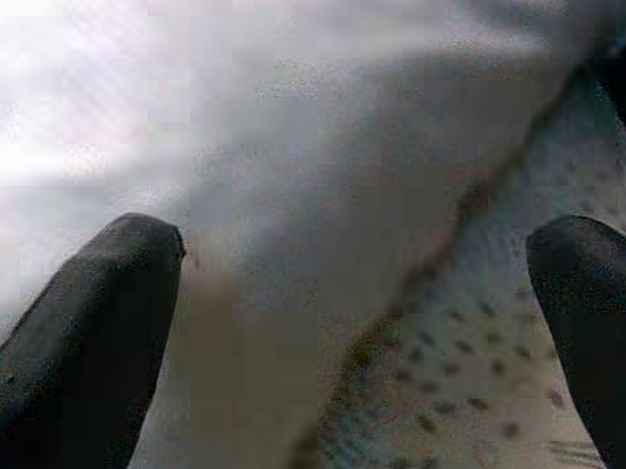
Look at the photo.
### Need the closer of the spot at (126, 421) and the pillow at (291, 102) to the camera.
spot at (126, 421)

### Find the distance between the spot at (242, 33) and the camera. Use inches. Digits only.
4.9

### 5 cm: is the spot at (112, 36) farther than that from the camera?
Yes

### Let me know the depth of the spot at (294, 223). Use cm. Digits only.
13.1

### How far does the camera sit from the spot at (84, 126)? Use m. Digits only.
0.112

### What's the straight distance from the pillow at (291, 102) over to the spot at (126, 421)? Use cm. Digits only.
7.9

